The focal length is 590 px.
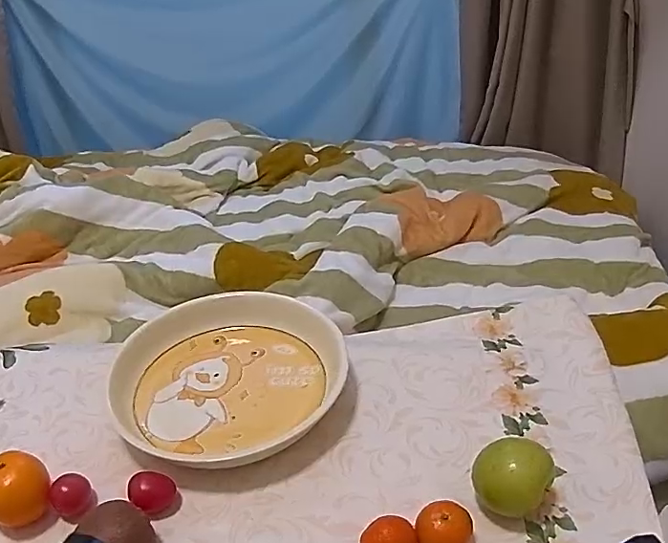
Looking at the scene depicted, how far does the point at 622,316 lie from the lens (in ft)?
2.306

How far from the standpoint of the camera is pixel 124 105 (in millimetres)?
1637

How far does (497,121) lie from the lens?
1500 millimetres

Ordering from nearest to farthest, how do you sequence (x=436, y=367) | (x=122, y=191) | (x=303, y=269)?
(x=436, y=367), (x=303, y=269), (x=122, y=191)

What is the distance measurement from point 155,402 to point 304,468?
0.144 metres

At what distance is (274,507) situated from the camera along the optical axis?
0.376 m

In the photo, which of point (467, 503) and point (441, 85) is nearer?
point (467, 503)

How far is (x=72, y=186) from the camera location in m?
1.075

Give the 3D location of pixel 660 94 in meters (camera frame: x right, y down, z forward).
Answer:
(0.734, -0.440, 1.162)

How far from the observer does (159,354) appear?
0.506 m

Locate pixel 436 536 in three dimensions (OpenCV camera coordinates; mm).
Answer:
(62, 158, 324)

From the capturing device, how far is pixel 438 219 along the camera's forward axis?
1.046 m

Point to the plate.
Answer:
(323,398)

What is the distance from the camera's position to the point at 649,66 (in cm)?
119.7

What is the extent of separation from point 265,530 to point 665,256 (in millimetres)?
1169

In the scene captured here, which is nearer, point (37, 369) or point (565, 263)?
point (37, 369)

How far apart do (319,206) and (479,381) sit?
28.75 inches

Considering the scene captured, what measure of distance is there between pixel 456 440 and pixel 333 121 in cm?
137.9
